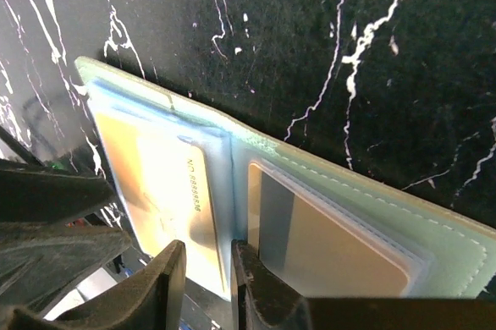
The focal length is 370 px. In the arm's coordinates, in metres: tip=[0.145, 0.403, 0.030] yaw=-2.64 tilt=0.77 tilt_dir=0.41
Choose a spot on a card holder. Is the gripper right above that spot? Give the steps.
Card holder: pixel (457, 249)
Going straight down, the gripper lands at: (211, 243)
Gap right in the picture ≈ 0.071 m
Gap up in the picture ≈ 0.055 m
Picture right, in the arm's axes = (cos(yaw), sin(yaw)) = (cos(-2.64), sin(-2.64)) = (-0.877, -0.481)
Picture up, in the arm's axes = (-sin(yaw), cos(yaw)) = (0.481, -0.877)
Move = gap right · picture right + gap up · picture up = 0.071 · (-0.877, -0.481) + 0.055 · (0.481, -0.877) = (-0.036, -0.082) m
Target = tip + move = (0.145, 0.403) + (-0.036, -0.082) = (0.109, 0.321) m
Distance to move = √((-0.036)² + (-0.082)²) = 0.090 m
Lined up (within 0.02 m)? 0.090 ≥ 0.02, so no
